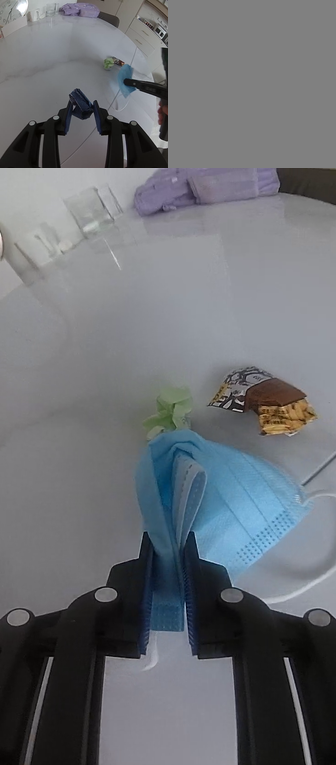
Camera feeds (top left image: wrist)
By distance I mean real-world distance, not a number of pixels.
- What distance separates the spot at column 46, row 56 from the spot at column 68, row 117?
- 22.3 centimeters
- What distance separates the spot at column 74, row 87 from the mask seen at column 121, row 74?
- 14.0 centimeters
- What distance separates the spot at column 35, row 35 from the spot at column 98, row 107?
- 40.4 centimeters
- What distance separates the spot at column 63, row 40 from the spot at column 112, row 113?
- 32.3 centimeters
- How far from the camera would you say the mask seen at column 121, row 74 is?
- 21.4 centimeters
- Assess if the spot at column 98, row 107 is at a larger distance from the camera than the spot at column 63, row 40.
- No
